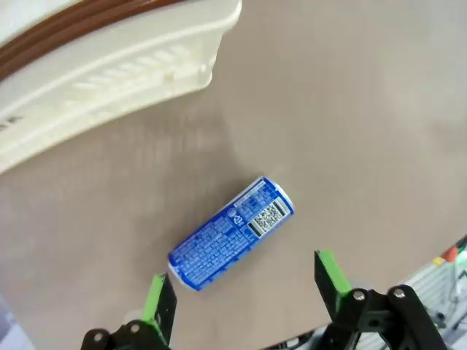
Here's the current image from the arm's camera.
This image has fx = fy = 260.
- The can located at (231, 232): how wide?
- 4.8 centimetres.
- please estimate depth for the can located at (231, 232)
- 24.3 centimetres.
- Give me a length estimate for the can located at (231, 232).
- 13.1 centimetres.
